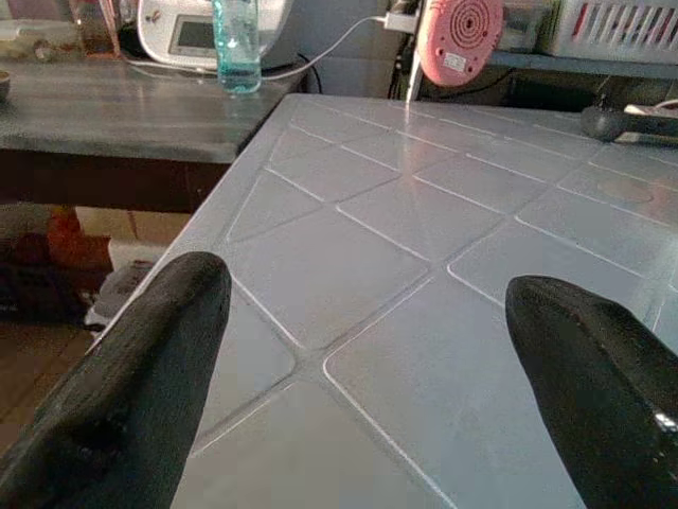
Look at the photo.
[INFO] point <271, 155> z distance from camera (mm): 431
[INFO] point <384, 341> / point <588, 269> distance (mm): 160
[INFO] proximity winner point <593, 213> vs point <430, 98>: point <593, 213>
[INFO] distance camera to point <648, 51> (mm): 683
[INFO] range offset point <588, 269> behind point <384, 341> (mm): 72
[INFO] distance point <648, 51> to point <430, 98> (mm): 348
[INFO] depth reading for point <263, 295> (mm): 229
